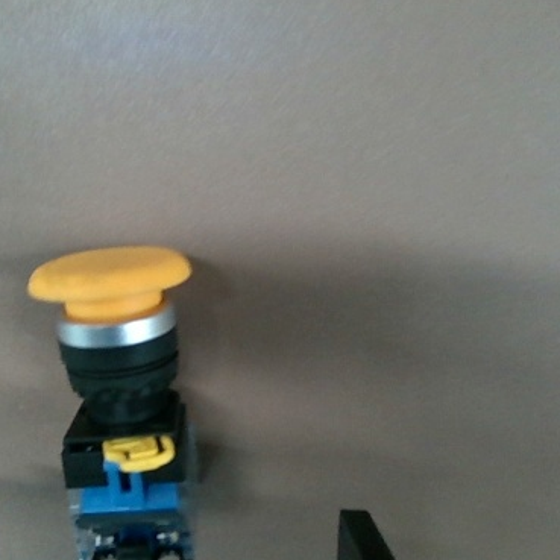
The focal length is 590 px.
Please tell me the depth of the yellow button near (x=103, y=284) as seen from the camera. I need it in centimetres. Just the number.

13.8

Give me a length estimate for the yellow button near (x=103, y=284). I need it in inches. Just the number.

1.5

